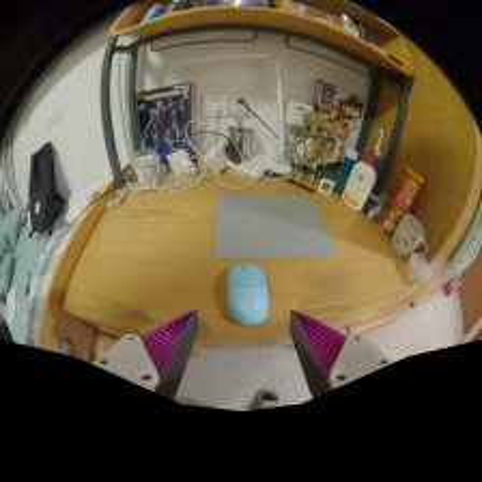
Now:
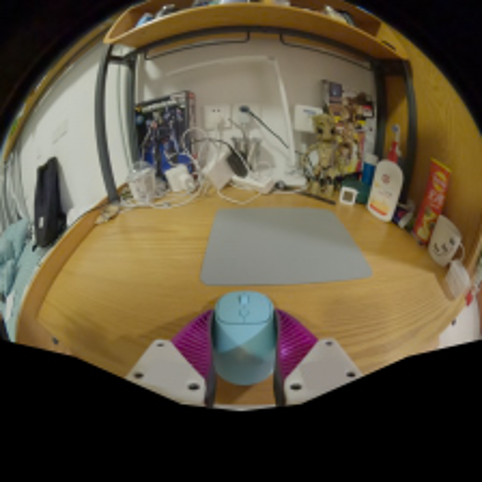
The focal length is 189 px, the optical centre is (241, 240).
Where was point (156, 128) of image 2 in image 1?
[158, 116]
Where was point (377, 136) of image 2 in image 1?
[361, 133]
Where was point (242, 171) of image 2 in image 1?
[237, 159]
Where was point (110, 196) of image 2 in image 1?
[117, 181]
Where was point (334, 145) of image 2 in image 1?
[320, 139]
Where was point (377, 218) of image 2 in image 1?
[349, 207]
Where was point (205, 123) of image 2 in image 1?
[204, 111]
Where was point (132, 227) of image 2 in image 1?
[144, 210]
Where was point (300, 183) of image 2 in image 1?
[285, 171]
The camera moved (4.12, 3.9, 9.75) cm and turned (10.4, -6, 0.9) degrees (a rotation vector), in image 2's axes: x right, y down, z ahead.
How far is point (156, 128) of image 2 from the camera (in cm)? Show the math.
Same point in image 1: (158, 116)
Lens distortion: too large to triangulate
Estimated depth ≈ 45.6 cm
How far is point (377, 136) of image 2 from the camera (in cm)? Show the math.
Same point in image 1: (361, 133)
Lens distortion: too large to triangulate
Estimated depth ≈ 44.3 cm
